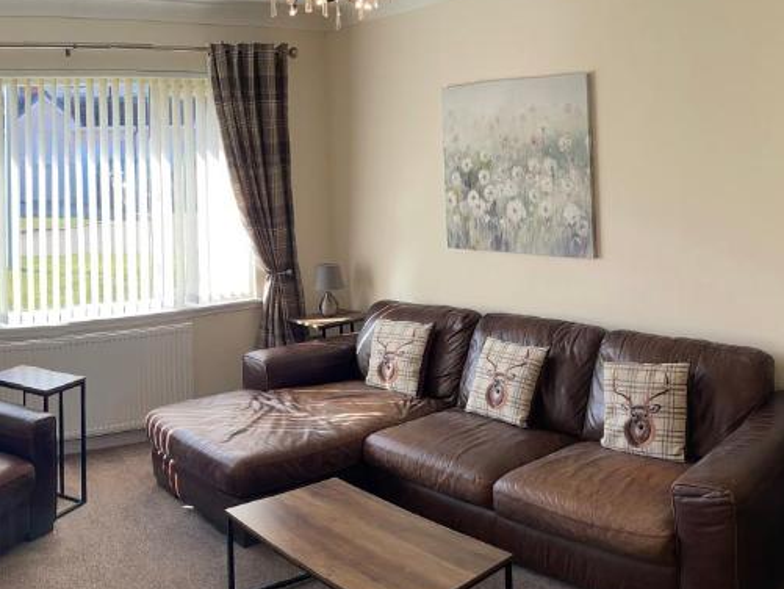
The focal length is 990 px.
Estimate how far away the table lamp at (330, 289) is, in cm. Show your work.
Opposite edges: (328, 262), (330, 316)
Physical size ≈ 32.5 cm
Apparent size = √((330 − 328)² + (316 − 262)²) = 54 px
Distance from the camera = focal length × physical size / apparent size = 990 × 32.5 / 54 = 595.8 cm
